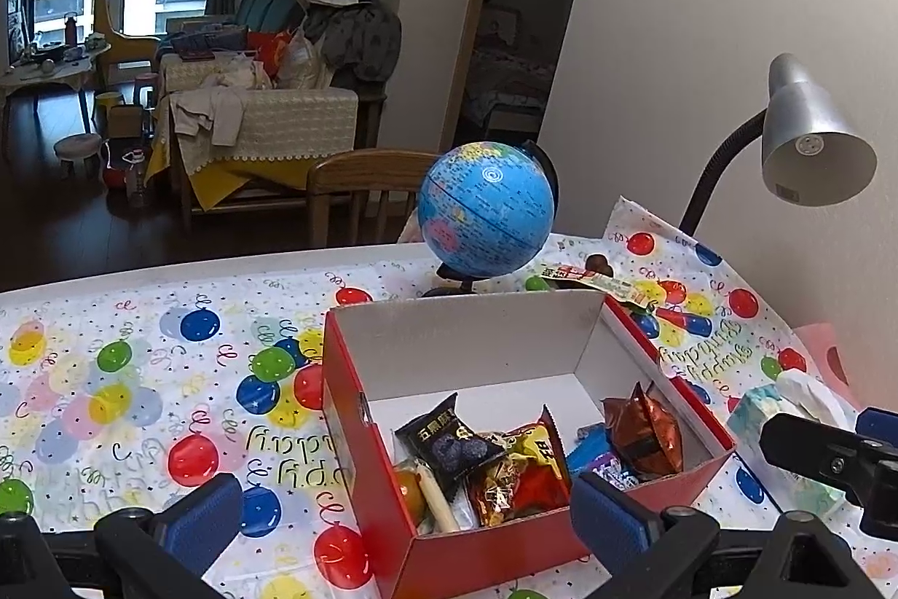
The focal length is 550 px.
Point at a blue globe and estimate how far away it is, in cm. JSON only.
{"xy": [486, 210], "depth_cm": 48.4}
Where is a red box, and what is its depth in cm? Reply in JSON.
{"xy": [373, 447], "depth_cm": 33.7}
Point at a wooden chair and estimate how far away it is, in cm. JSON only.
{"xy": [363, 188], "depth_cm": 95.8}
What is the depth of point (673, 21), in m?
0.828
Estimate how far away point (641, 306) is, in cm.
65.4
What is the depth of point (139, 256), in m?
1.910
